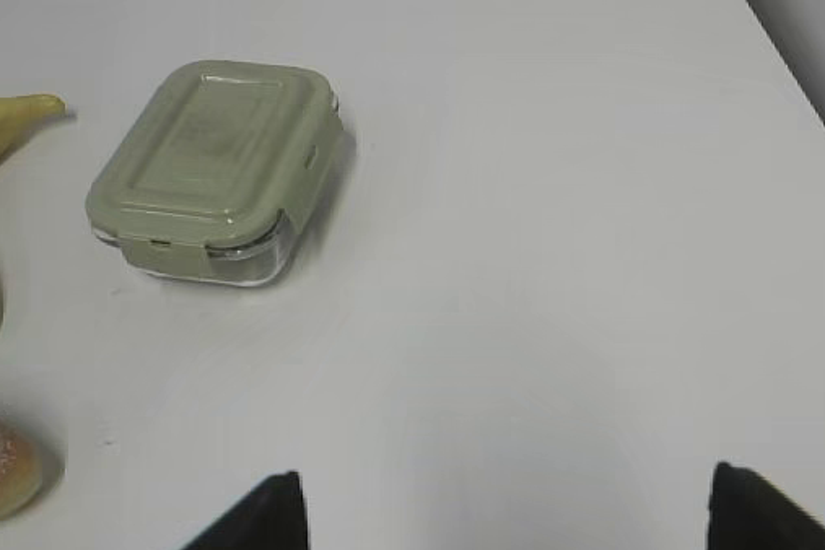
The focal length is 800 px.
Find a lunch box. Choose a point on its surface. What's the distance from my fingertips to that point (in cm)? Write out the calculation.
Where the fingertips would meet: at (507, 528), depth ~ 12.1 cm
Lunch box: at (218, 168), depth ~ 40.8 cm
Ahead = object depth - fingertip depth = 40.8 - 12.1 = 28.7 cm
Right of the fingertips ~ -14.9 cm
Down from the fingertips ~ -12.3 cm
Distance = sqrt(ahead**2 + right**2 + down**2) = sqrt(28.7**2 + (-14.9)**2 + (-12.3)**2) = 34.6 cm
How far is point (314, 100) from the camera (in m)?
0.449
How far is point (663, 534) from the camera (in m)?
0.347
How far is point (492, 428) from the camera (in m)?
0.379
